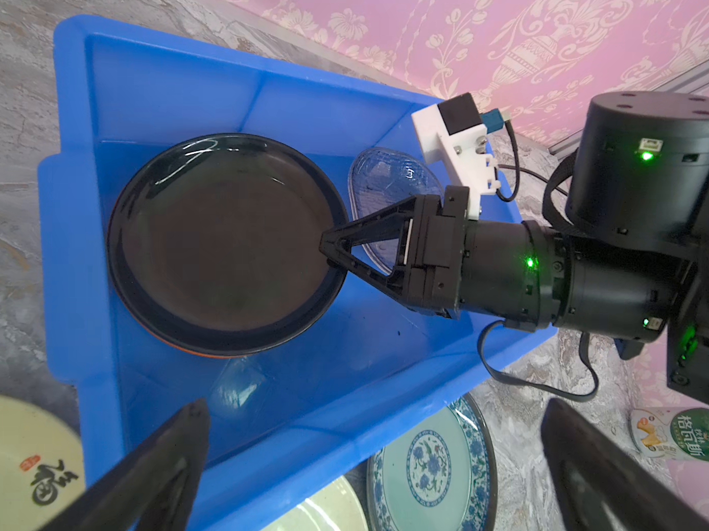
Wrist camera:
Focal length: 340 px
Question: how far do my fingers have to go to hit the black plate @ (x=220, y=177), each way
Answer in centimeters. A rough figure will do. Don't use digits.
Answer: Left by eleven centimetres, up by zero centimetres, forward by eighteen centimetres

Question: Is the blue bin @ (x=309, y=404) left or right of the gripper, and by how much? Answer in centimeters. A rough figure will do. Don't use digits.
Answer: Left by five centimetres

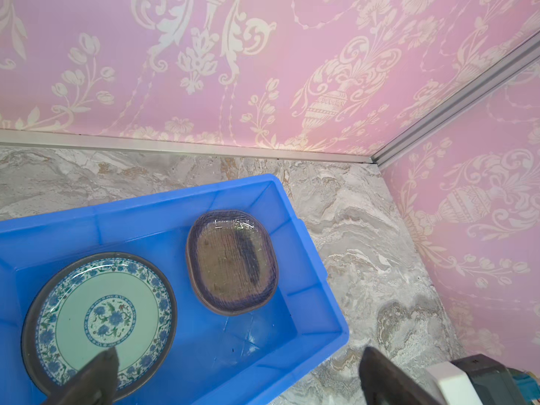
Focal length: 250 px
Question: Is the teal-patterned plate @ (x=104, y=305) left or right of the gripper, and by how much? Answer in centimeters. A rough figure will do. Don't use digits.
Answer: Left by sixteen centimetres

